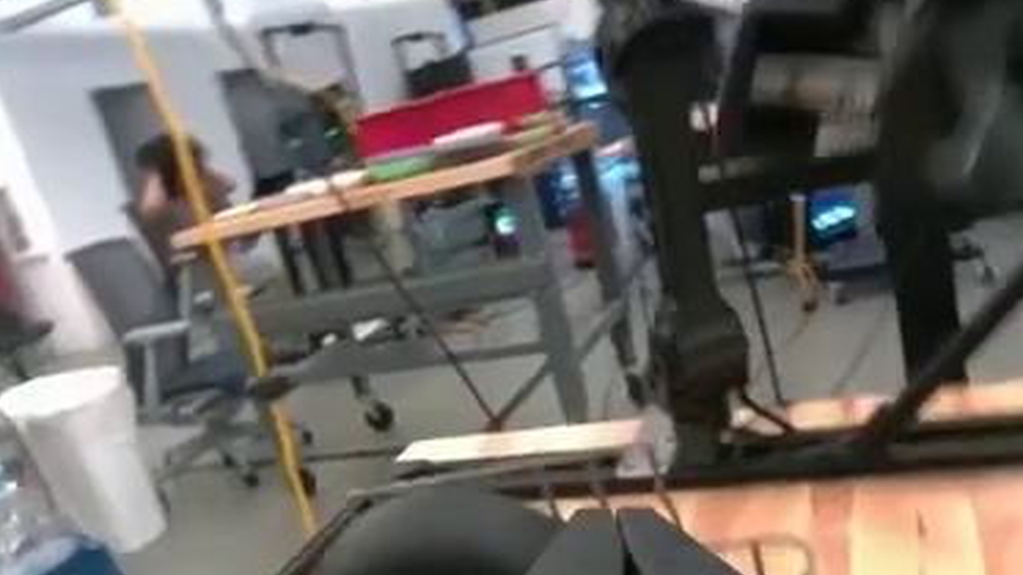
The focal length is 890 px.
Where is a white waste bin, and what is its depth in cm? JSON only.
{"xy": [67, 411], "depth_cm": 259.3}
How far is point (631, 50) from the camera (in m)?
0.668
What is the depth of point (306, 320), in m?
2.587
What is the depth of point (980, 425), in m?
0.798
